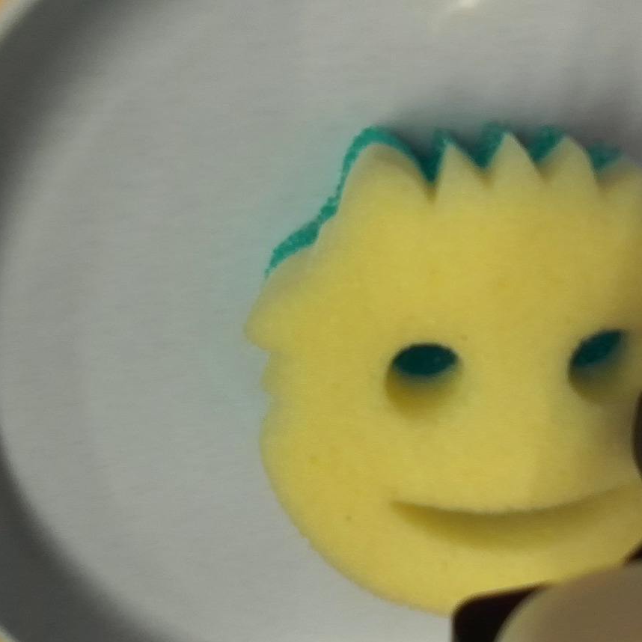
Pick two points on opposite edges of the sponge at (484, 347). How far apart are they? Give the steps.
True span ≈ 9.9 cm
Opposite edges: (374, 593), (577, 142)
Apparent span = √((577 − 374)² + (593 − 142)²) = 495 px
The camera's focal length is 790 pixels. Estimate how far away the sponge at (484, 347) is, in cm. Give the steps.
Depth = focal length × true span ÷ apparent span = 790 × 9.9 ÷ 495 = 15.8 cm
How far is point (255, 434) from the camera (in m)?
0.201
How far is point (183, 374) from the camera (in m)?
0.187
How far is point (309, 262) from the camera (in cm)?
14.1
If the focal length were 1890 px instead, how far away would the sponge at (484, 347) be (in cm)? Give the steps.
Depth = focal length × true span ÷ apparent span = 1890 × 9.9 ÷ 495 = 37.8 cm
